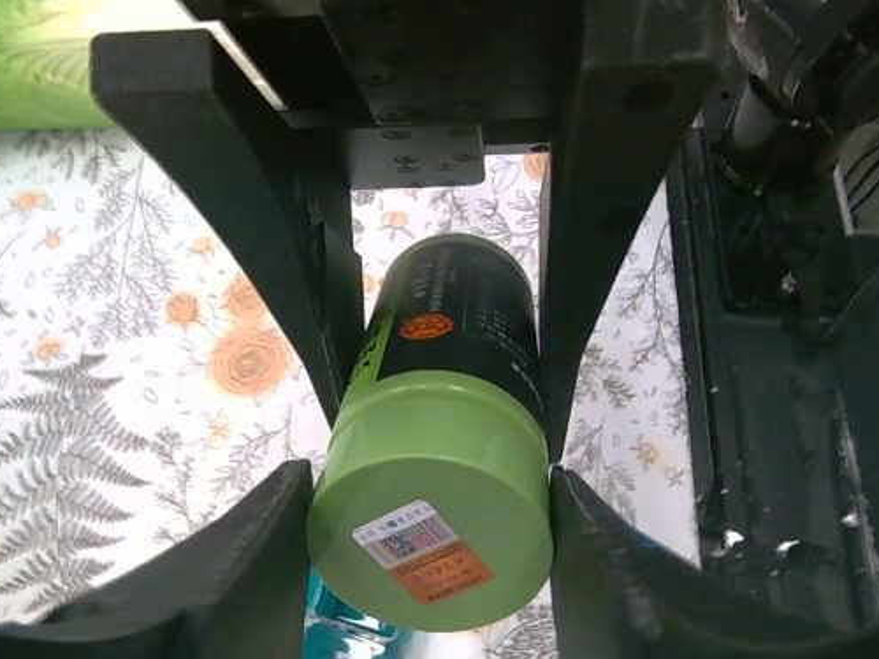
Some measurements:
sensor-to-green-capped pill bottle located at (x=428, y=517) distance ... 130 mm.
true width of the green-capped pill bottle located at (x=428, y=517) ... 44 mm.
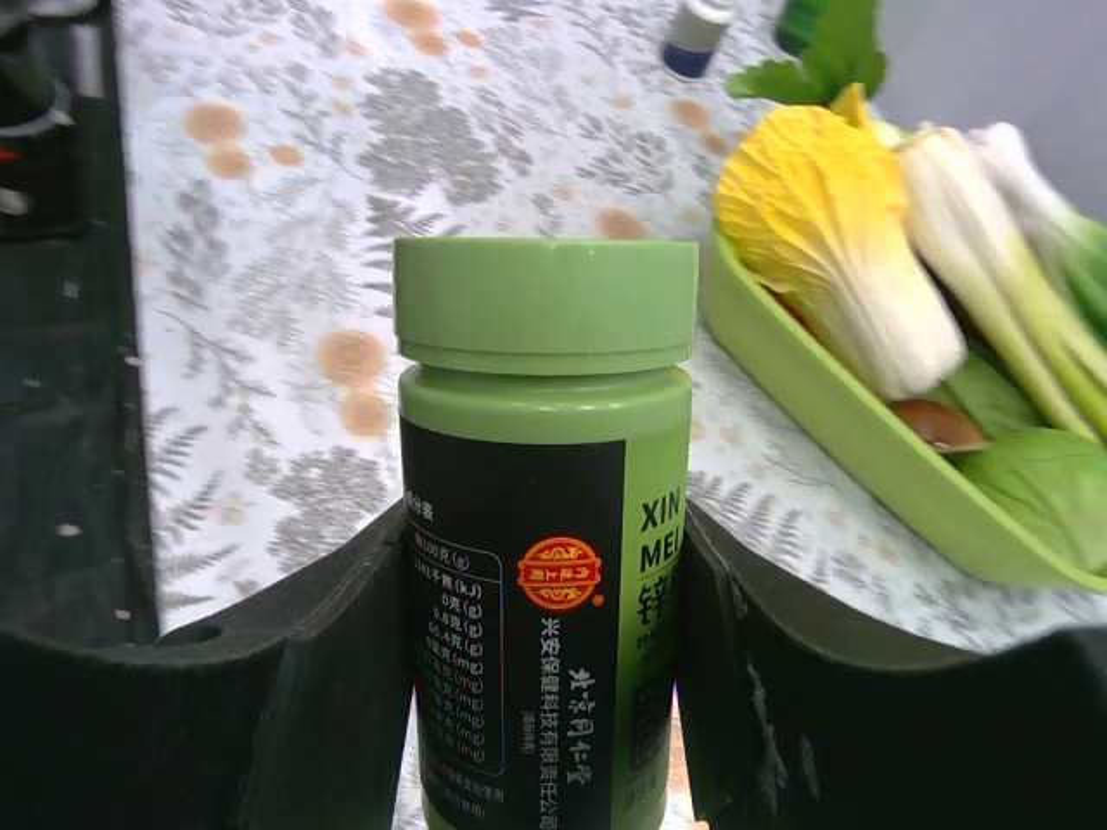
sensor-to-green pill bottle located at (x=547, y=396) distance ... 93 mm.
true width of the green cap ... 18 mm.
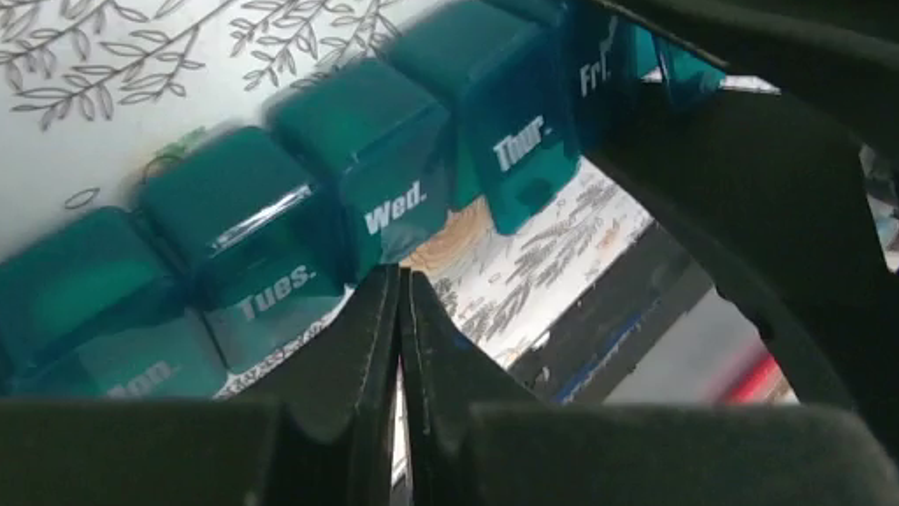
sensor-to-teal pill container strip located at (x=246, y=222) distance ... 115 mm.
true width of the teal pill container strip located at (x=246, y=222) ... 28 mm.
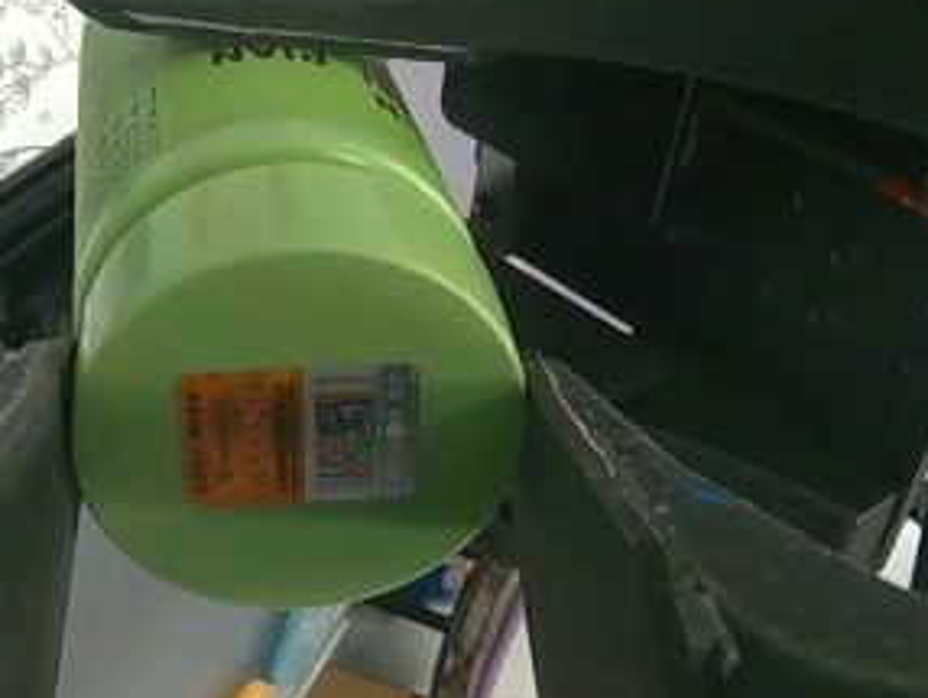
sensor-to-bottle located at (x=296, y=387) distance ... 131 mm.
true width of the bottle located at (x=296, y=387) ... 45 mm.
